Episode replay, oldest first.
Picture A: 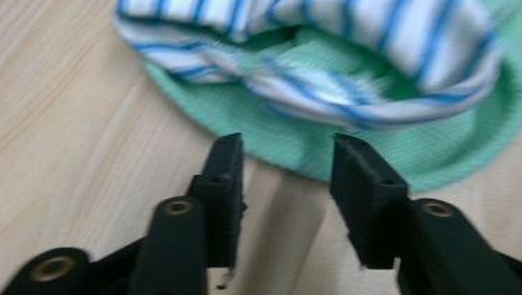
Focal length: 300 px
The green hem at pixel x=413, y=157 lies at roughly 11.1 cm from the camera.
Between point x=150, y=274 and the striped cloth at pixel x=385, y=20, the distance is 9.9 cm.
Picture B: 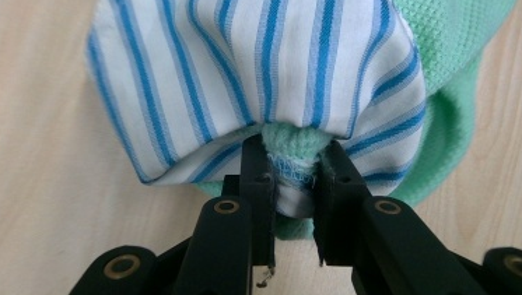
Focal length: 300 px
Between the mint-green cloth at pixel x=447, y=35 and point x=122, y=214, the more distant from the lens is point x=122, y=214.
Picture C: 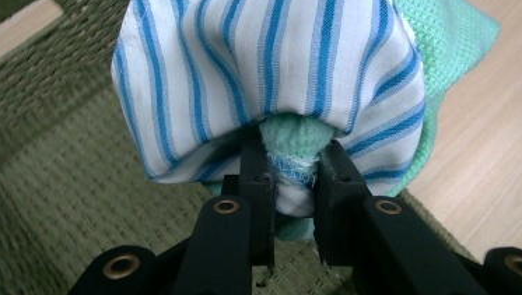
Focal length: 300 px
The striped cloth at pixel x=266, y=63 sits 7.9 cm from the camera.
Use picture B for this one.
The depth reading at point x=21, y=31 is 12.8 cm.
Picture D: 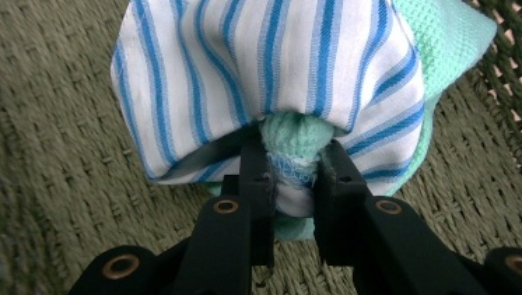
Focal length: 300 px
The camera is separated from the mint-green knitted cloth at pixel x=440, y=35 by 8.9 cm.
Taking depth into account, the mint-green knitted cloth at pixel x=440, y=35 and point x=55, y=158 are 18.2 cm apart.
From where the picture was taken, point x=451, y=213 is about 17.1 cm away.
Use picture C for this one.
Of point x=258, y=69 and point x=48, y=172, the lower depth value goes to point x=258, y=69.
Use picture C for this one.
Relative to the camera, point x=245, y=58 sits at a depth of 8.0 cm.
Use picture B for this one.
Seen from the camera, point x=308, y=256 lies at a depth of 13.4 cm.
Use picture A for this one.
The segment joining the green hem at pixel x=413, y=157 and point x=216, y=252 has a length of 7.9 cm.
